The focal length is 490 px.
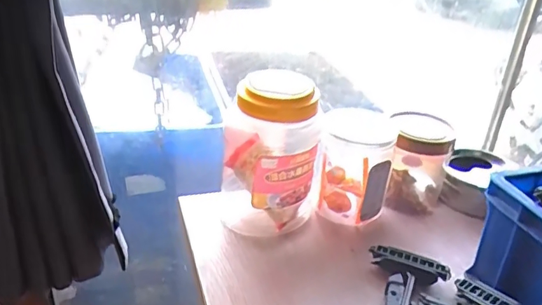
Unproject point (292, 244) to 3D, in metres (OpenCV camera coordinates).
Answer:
(0.024, 0.102, 0.543)

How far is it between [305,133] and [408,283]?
17.7 cm

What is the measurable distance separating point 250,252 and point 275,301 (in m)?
0.07

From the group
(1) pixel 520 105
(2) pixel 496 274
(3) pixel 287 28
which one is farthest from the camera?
(1) pixel 520 105

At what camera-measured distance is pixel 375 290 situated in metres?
0.50

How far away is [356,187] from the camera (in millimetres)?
552

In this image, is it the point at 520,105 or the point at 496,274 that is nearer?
the point at 496,274

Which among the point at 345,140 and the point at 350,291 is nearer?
the point at 350,291

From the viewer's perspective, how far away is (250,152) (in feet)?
1.79

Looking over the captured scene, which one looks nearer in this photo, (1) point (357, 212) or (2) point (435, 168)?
(1) point (357, 212)

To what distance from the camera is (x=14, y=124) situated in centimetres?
57.2

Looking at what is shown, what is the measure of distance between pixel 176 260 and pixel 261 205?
16.06 inches

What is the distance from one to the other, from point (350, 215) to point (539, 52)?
2083 millimetres

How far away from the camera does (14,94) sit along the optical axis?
56.4cm

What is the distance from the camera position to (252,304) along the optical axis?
0.47 m

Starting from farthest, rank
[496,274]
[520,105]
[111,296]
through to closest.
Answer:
[520,105]
[111,296]
[496,274]

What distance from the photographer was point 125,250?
606mm

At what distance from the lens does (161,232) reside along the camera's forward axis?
829 millimetres

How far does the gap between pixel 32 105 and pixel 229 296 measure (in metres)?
0.33

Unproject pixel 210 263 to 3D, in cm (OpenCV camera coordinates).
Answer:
(-6.2, 11.4, 50.6)

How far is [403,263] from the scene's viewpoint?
0.50 m

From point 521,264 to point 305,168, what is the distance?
0.22 m

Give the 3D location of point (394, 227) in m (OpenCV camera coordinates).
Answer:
(0.142, 0.087, 0.572)
